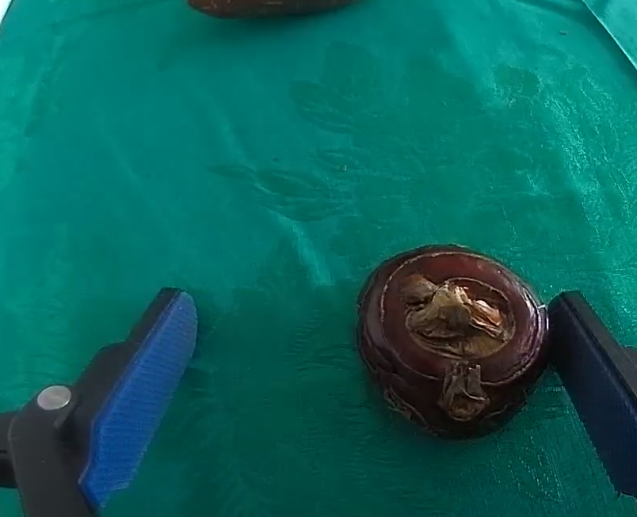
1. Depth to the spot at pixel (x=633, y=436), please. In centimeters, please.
The depth is 6.8 cm.
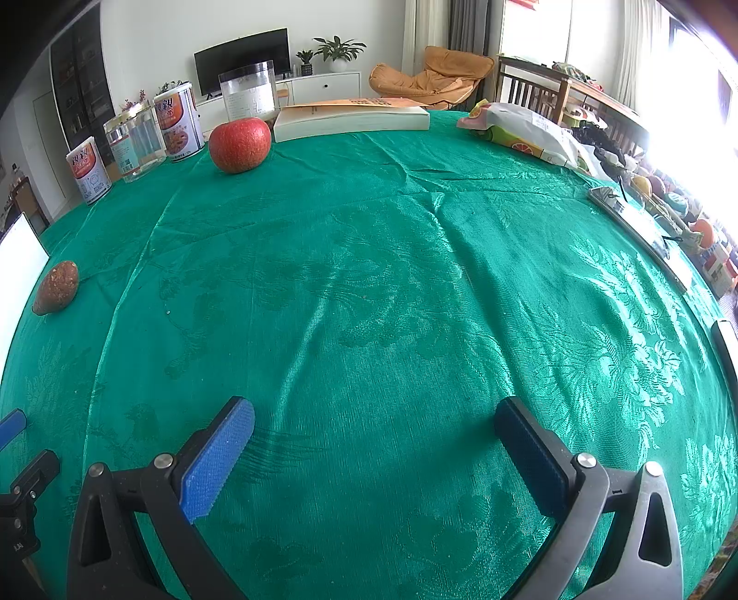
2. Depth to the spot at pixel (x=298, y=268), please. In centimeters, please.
The depth is 16.0 cm.
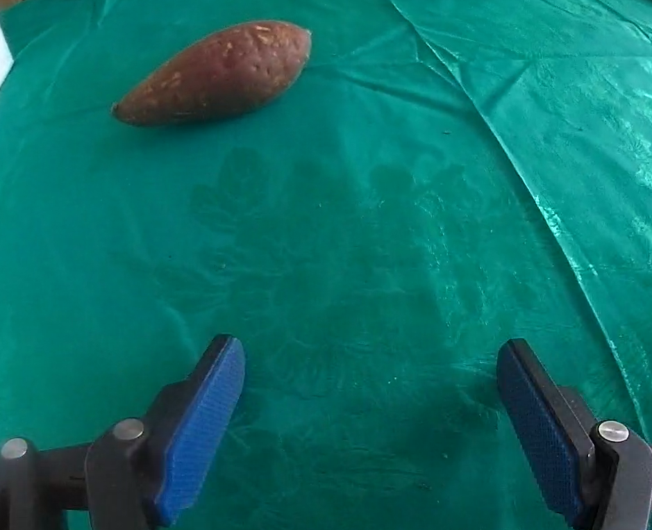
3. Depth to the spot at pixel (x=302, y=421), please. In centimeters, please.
The depth is 11.7 cm.
